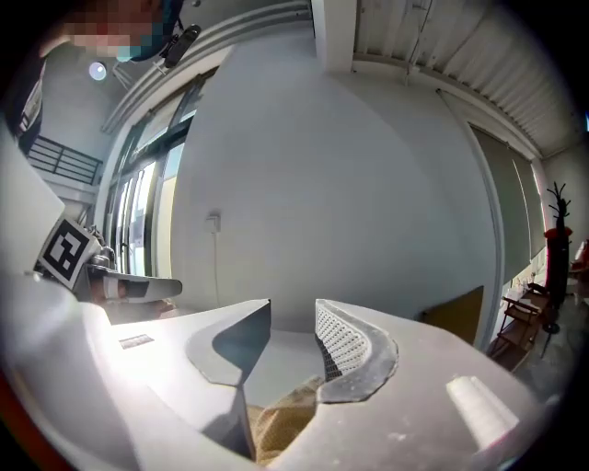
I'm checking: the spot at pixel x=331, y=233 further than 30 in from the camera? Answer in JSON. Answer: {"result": false}
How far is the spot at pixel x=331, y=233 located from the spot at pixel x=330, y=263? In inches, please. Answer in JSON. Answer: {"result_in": 5.3}
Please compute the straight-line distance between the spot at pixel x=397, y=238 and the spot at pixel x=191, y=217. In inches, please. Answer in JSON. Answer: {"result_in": 44.6}
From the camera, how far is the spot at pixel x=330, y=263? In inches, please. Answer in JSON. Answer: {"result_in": 23.6}
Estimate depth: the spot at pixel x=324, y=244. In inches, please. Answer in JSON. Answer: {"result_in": 24.0}
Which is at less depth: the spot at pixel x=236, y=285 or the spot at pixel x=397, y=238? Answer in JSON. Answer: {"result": "spot at pixel x=397, y=238"}
